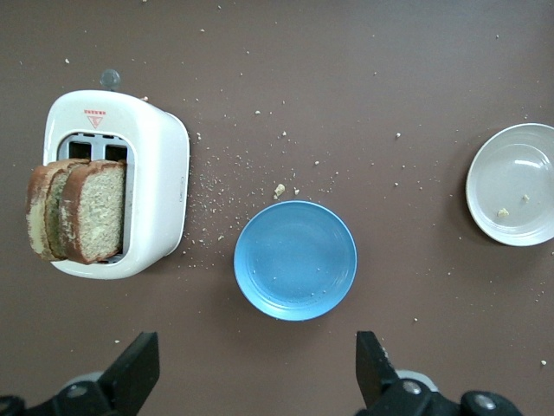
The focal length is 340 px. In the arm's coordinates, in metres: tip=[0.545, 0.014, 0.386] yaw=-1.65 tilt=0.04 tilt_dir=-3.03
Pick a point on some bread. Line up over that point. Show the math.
Bread: at (47, 182)
Where the gripper would land: (271, 219)
Error right in the image: about -0.208 m
Error up in the image: about 0.075 m
Image right, in the arm's axes = (cos(yaw), sin(yaw)) = (cos(-1.65), sin(-1.65)) = (-0.079, -0.997)
Image up, in the arm's axes = (-sin(yaw), cos(yaw)) = (0.997, -0.079)
Move = error right * image right + error up * image up = -0.208 * (-0.079, -0.997) + 0.075 * (0.997, -0.079) = (0.091, 0.201) m
Goal = tip + move = (0.545, 0.014) + (0.091, 0.201) = (0.636, 0.215) m
Distance to move = sqrt(0.091^2 + 0.201^2) = 0.221 m
Already lined up (within 0.02 m)? 0.221 >= 0.02, so no
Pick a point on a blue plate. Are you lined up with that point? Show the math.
Blue plate: at (295, 251)
Where the gripper would land: (271, 219)
Error right in the image: about 0.037 m
Error up in the image: about -0.055 m
Image right, in the arm's axes = (cos(yaw), sin(yaw)) = (cos(-1.65), sin(-1.65)) = (-0.079, -0.997)
Image up, in the arm's axes = (-sin(yaw), cos(yaw)) = (0.997, -0.079)
Move = error right * image right + error up * image up = 0.037 * (-0.079, -0.997) + (-0.055) * (0.997, -0.079) = (-0.058, -0.033) m
Goal = tip + move = (0.545, 0.014) + (-0.058, -0.033) = (0.487, -0.019) m
Distance to move = sqrt((-0.058)^2 + (-0.033)^2) = 0.067 m
Lined up (within 0.02 m)? 0.067 >= 0.02, so no
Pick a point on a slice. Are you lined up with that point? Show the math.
Slice: at (93, 195)
Where the gripper would land: (271, 219)
Error right in the image: about -0.176 m
Error up in the image: about 0.059 m
Image right, in the arm's axes = (cos(yaw), sin(yaw)) = (cos(-1.65), sin(-1.65)) = (-0.079, -0.997)
Image up, in the arm's axes = (-sin(yaw), cos(yaw)) = (0.997, -0.079)
Move = error right * image right + error up * image up = -0.176 * (-0.079, -0.997) + 0.059 * (0.997, -0.079) = (0.073, 0.171) m
Goal = tip + move = (0.545, 0.014) + (0.073, 0.171) = (0.618, 0.185) m
Distance to move = sqrt(0.073^2 + 0.171^2) = 0.186 m
Lined up (within 0.02 m)? 0.186 >= 0.02, so no
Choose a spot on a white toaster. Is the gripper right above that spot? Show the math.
White toaster: at (91, 125)
Where the gripper would land: (271, 219)
Error right in the image: about -0.197 m
Error up in the image: about 0.136 m
Image right, in the arm's axes = (cos(yaw), sin(yaw)) = (cos(-1.65), sin(-1.65)) = (-0.079, -0.997)
Image up, in the arm's axes = (-sin(yaw), cos(yaw)) = (0.997, -0.079)
Move = error right * image right + error up * image up = -0.197 * (-0.079, -0.997) + 0.136 * (0.997, -0.079) = (0.151, 0.186) m
Goal = tip + move = (0.545, 0.014) + (0.151, 0.186) = (0.696, 0.200) m
Distance to move = sqrt(0.151^2 + 0.186^2) = 0.240 m
Lined up (within 0.02 m)? 0.240 >= 0.02, so no
